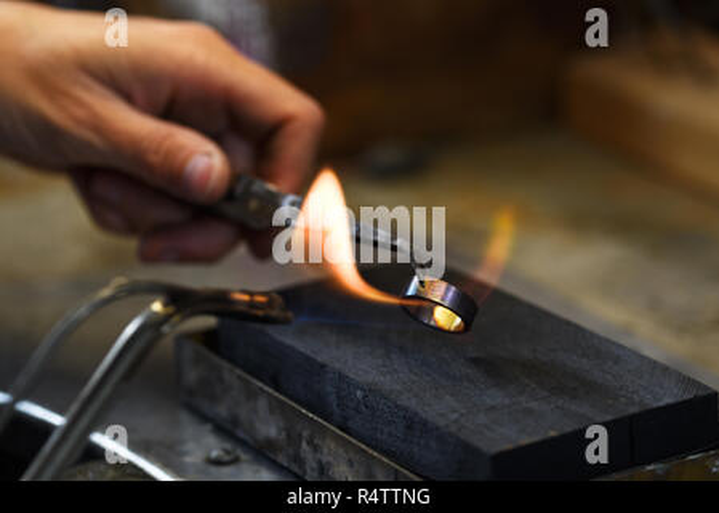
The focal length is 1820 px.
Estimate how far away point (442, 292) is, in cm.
52.5
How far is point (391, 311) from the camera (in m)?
0.57
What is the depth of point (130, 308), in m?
0.72
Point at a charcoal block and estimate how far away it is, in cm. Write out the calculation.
Position in the image: (474, 387)
Endpoints: (220, 339), (714, 430)
Size in the image = √((714 - 220)² + (430 - 339)²) = 502 px
Real size ≈ 14.3 cm
Depth = focal length · real size / size in the image = 1820 · 14.3 / 502 = 51.8 cm
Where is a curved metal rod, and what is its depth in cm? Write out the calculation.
Position in the image: (135, 353)
Endpoints: (23, 475), (250, 292)
Size in the image = √((250 - 23)² + (475 - 292)²) = 292 px
Real size ≈ 8.8 cm
Depth = focal length · real size / size in the image = 1820 · 8.8 / 292 = 54.8 cm
